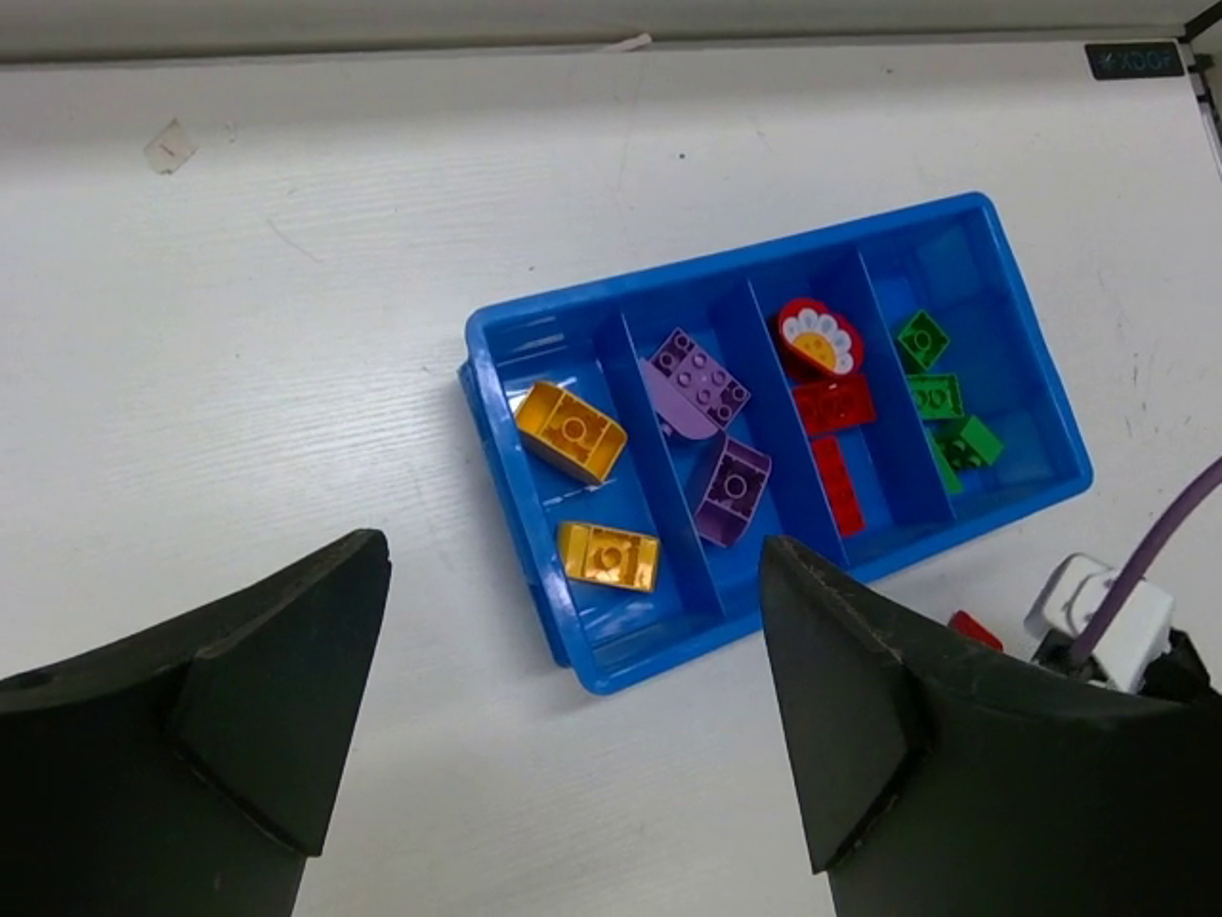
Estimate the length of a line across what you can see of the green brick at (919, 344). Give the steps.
True size ≈ 3.3 cm
Endpoints: (902, 327), (936, 360)
Apparent size = √((936 - 902)² + (360 - 327)²) = 47 px
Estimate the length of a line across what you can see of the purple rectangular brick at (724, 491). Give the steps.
True size ≈ 4.1 cm
Endpoints: (693, 476), (756, 507)
Apparent size = √((756 - 693)² + (507 - 476)²) = 70 px
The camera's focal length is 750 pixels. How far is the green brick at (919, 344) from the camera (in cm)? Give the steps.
Distance from the camera = focal length × true size / apparent size = 750 × 3.3 / 47 = 52.7 cm
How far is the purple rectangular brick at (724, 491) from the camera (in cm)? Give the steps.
Distance from the camera = focal length × true size / apparent size = 750 × 4.1 / 70 = 43.9 cm
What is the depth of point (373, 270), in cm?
44.7
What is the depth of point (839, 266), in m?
0.475
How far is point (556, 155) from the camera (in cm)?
48.9
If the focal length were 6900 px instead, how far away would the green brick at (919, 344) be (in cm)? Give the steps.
Distance from the camera = focal length × true size / apparent size = 6900 × 3.3 / 47 = 484.5 cm
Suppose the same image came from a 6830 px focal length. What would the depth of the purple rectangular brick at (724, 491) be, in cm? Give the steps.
Distance from the camera = focal length × true size / apparent size = 6830 × 4.1 / 70 = 400.0 cm
